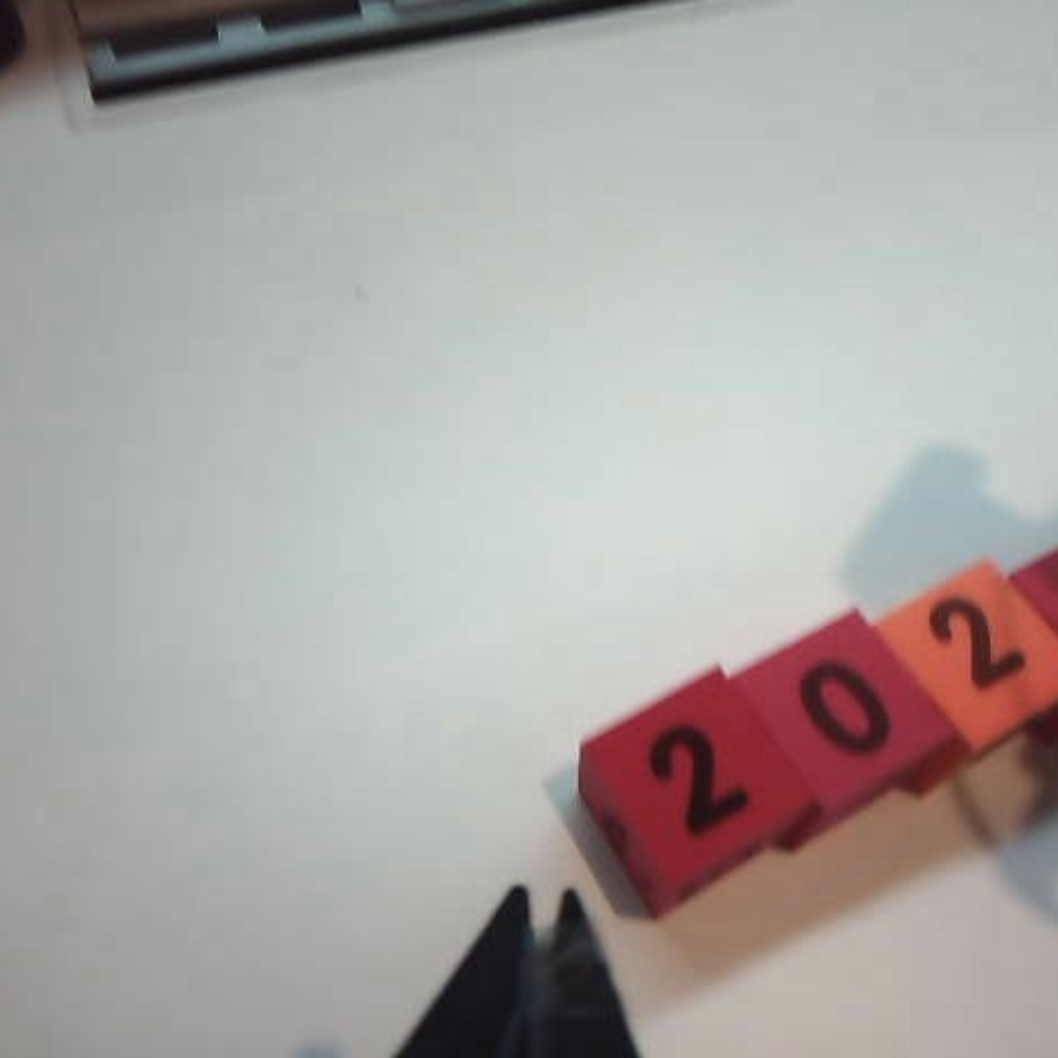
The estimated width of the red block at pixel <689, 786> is 5.9 centimetres.
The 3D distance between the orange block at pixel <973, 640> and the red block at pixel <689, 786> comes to 10.6 centimetres.
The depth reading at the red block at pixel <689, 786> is 29.6 centimetres.
